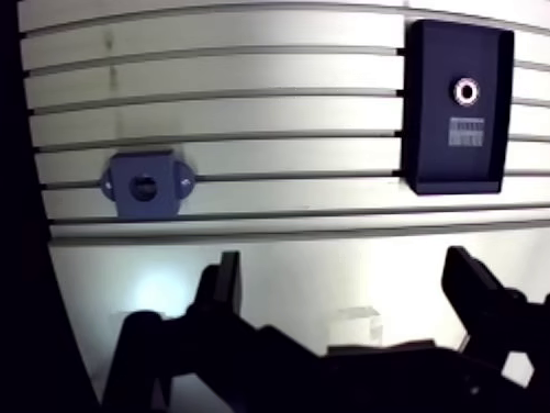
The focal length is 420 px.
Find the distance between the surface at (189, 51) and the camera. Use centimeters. The depth is 45.3 cm.
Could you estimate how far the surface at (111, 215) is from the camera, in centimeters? The camera is 51.4 cm from the surface at (111, 215).
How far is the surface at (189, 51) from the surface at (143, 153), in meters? They're about 0.131 m apart.
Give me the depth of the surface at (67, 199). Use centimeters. That's 50.4 cm.
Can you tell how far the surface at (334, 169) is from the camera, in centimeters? The depth is 50.4 cm.
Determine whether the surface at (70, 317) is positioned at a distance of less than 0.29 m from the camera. No.
